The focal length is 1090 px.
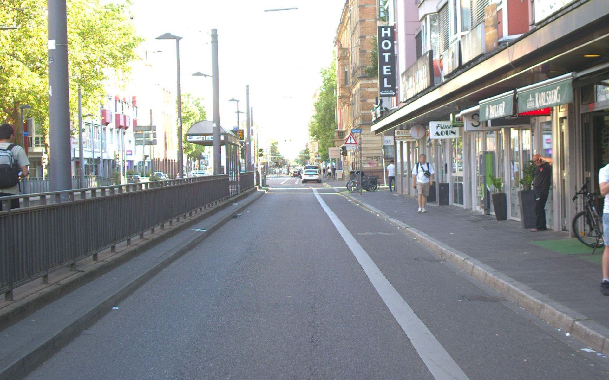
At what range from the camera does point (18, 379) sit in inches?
295

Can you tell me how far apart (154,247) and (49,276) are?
596 centimetres

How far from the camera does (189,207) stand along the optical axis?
24391 millimetres

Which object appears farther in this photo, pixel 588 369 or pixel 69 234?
pixel 69 234

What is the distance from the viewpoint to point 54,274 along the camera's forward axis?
11456mm

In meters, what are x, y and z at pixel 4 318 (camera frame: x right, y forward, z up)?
(-2.45, 8.91, -1.08)

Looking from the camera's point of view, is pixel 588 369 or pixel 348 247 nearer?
pixel 588 369

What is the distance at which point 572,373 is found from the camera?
814 cm

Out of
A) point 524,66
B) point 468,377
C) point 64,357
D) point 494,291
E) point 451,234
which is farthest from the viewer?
point 451,234

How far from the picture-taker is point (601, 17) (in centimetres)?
1422

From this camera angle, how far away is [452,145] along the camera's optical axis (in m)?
37.6

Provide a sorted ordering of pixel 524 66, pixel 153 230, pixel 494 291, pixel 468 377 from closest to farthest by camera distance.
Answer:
1. pixel 468 377
2. pixel 494 291
3. pixel 153 230
4. pixel 524 66

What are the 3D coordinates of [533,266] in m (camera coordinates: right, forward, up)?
(3.16, 14.86, -1.09)

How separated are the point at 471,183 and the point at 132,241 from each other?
2102 centimetres

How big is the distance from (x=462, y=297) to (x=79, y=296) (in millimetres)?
4432

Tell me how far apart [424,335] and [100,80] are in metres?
69.6

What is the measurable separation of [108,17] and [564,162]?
57.4 m

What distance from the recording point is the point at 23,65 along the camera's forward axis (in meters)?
70.4

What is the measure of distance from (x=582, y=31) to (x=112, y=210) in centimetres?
724

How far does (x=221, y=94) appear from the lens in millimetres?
39915

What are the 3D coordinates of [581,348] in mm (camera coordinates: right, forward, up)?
(2388, 9294, -1382)

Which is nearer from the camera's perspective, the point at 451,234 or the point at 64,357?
the point at 64,357

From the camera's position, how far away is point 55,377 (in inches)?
309
